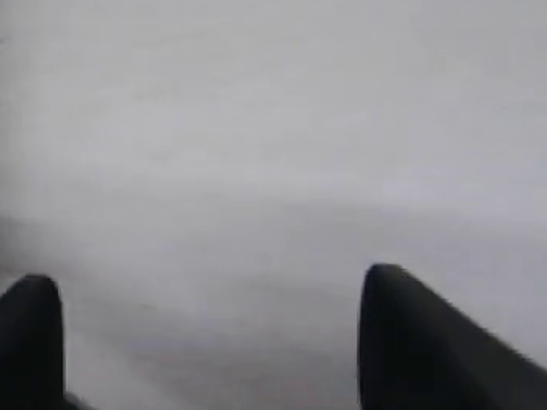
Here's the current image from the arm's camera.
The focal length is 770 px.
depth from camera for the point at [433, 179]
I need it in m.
0.243m
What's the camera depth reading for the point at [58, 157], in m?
0.250m
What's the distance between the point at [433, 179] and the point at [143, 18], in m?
0.105m
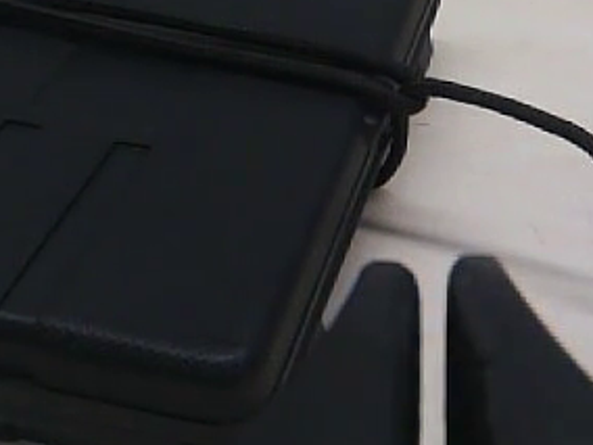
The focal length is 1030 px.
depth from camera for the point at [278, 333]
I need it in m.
0.281m
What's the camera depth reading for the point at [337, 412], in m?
0.084m
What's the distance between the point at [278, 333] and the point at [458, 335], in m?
0.184m
